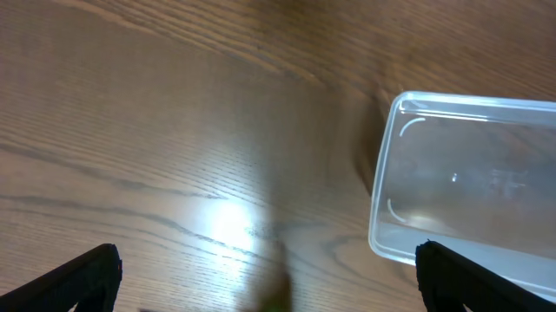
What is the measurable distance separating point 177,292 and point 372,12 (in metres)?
0.47

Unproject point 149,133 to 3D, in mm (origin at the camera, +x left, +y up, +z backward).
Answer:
(169, 30, -366)

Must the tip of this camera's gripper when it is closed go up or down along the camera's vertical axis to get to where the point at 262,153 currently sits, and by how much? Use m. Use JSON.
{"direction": "up", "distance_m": 0.037}

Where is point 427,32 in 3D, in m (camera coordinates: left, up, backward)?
(-0.199, 0.167, -0.375)

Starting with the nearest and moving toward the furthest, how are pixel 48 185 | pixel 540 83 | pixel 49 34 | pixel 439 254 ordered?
pixel 439 254 < pixel 49 34 < pixel 48 185 < pixel 540 83

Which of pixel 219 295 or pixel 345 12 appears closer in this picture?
pixel 345 12

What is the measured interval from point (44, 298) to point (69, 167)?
0.38 metres

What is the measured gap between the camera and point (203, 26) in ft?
1.14

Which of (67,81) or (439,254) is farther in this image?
(67,81)

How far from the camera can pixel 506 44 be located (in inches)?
15.27

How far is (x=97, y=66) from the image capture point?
345 millimetres

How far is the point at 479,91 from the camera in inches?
15.64

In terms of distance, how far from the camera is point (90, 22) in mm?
335

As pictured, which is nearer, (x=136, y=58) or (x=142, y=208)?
(x=136, y=58)

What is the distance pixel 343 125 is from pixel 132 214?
314mm

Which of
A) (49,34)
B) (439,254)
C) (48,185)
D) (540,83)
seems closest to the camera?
(439,254)

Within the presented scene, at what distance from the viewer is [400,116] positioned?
39.3 centimetres

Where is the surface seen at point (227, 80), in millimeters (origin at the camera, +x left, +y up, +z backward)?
(67, 98, -362)

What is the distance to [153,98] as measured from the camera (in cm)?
35.8

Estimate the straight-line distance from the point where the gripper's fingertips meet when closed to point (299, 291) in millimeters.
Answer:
380

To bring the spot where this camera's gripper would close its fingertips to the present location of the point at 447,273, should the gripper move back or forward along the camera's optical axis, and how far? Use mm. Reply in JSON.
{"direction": "back", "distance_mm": 23}

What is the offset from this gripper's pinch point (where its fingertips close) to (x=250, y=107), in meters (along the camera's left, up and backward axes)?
(0.037, 0.098, -0.276)

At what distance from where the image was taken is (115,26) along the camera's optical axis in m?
0.34

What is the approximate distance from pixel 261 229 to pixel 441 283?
0.35 meters

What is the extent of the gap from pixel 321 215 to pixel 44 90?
393mm

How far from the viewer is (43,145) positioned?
0.36 meters

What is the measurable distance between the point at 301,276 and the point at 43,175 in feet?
1.25
